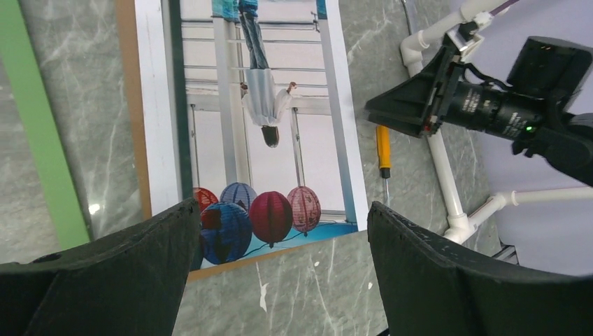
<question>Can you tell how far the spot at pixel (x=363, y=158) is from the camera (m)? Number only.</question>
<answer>0.48</answer>
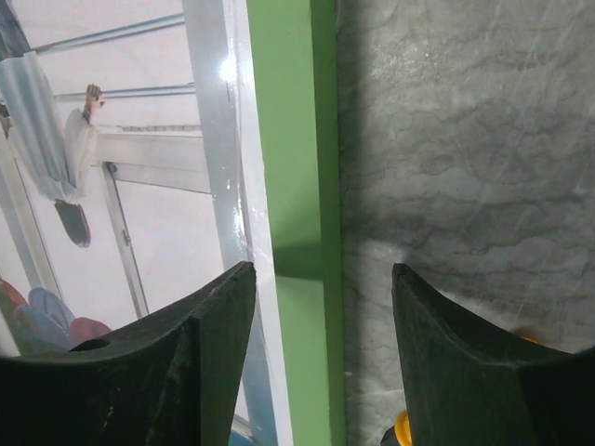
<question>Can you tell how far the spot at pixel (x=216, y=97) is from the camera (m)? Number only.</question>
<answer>0.16</answer>
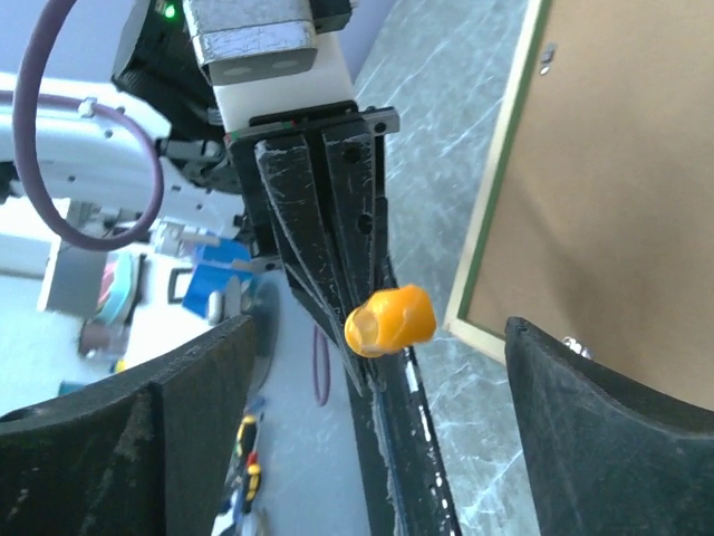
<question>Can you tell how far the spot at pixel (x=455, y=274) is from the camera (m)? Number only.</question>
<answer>0.41</answer>
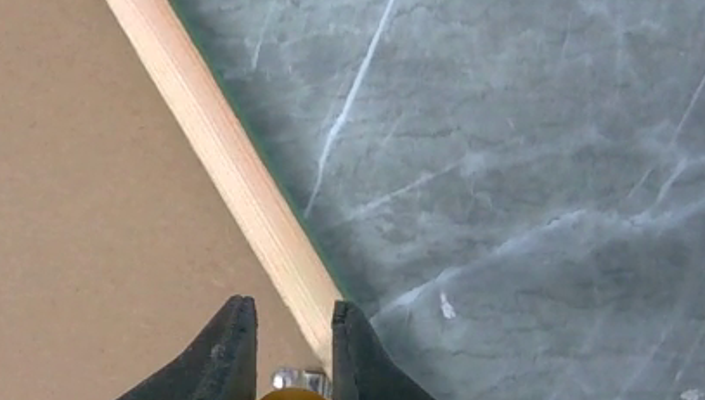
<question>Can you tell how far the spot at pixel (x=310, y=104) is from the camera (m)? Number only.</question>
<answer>0.23</answer>
